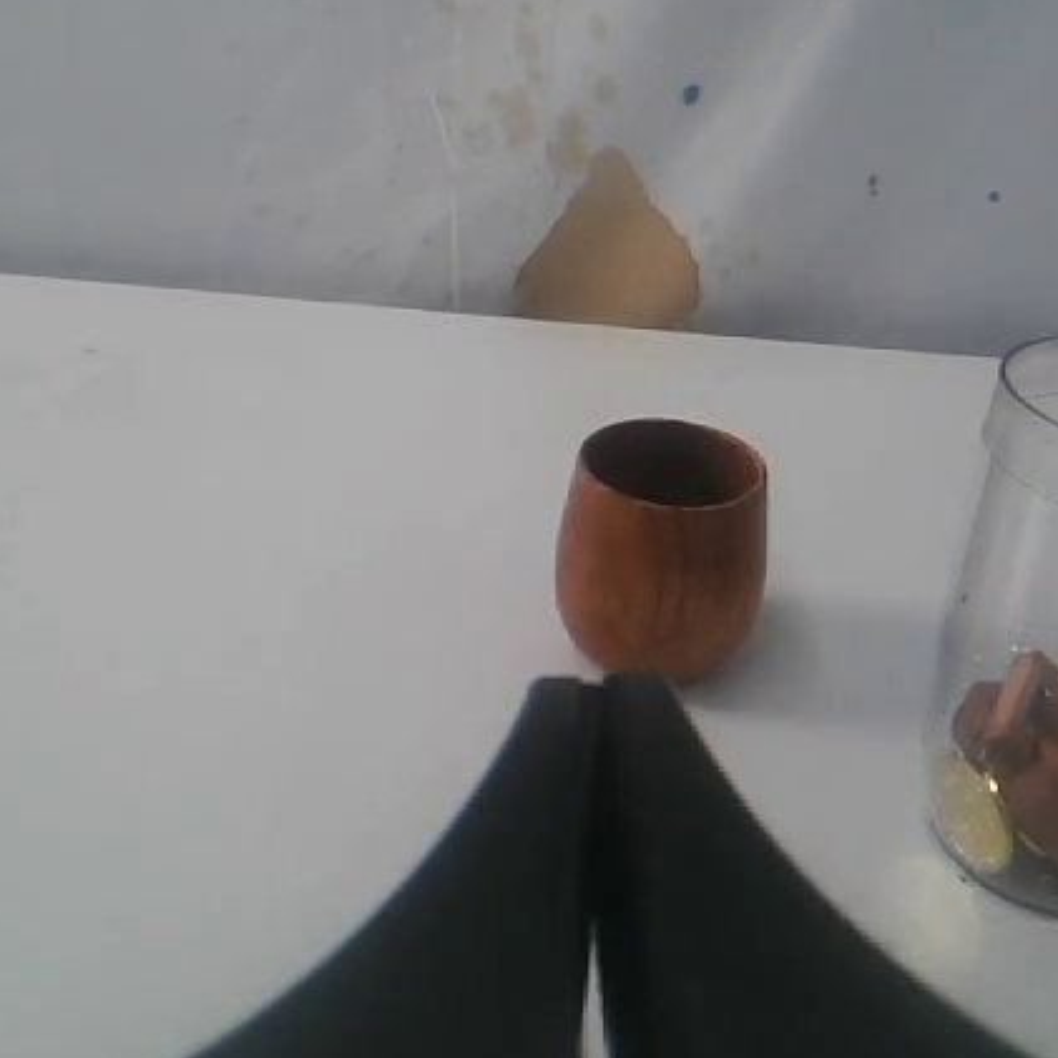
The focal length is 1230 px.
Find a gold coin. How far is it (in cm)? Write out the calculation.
Position in the image: (971, 815)
Edges: (947, 758), (992, 872)
Size in the image = √((992 - 947)² + (872 - 758)²) = 123 px
Actual size ≈ 3.5 cm
Depth = focal length × actual size / size in the image = 1230 × 3.5 / 123 = 35.0 cm
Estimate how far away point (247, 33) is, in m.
0.711
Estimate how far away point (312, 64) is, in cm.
71.7
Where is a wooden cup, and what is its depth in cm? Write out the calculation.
Position in the image: (664, 521)
Edges: (561, 538), (764, 558)
Size in the image = √((764 - 561)² + (558 - 538)²) = 204 px
Actual size ≈ 6.9 cm
Depth = focal length × actual size / size in the image = 1230 × 6.9 / 204 = 41.6 cm
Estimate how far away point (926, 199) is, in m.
0.739
